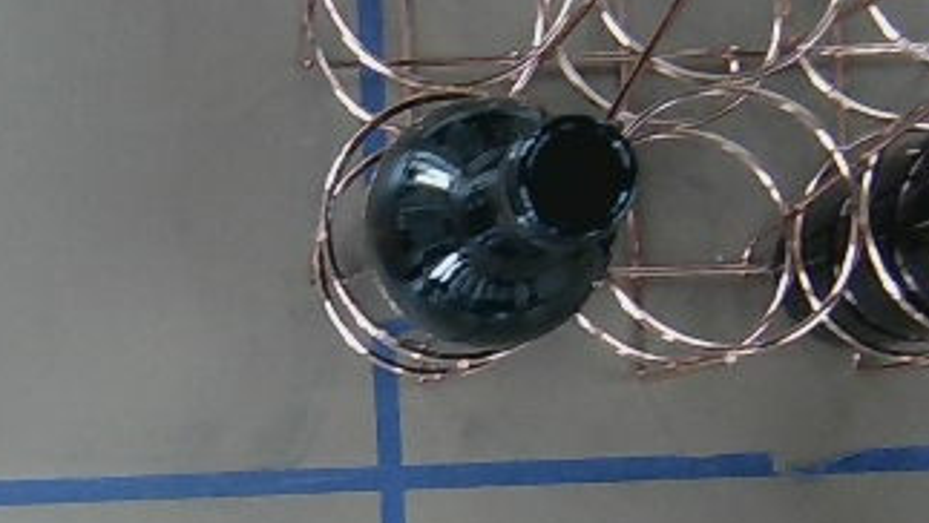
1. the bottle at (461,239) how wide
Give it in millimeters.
Best guess: 69 mm.
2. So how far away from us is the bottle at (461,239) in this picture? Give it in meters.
Close to 0.356 m.
